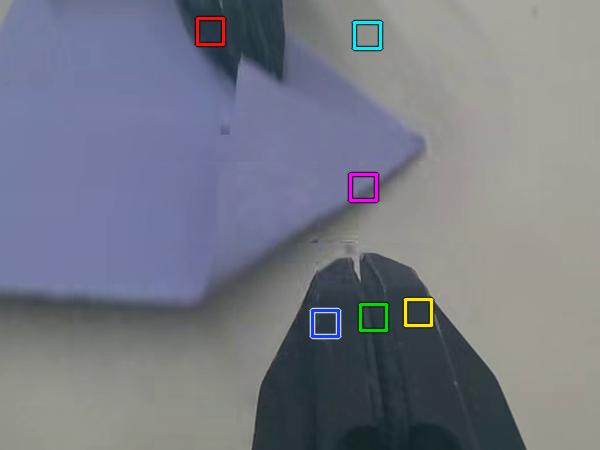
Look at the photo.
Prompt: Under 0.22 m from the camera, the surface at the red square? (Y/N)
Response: Y.

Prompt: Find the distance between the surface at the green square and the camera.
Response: 0.070 m.

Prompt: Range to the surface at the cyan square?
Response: 0.199 m.

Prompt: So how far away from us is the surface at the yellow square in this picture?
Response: 0.071 m.

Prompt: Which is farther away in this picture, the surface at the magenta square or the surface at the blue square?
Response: The surface at the magenta square.

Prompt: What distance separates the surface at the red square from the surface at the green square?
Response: 0.122 m.

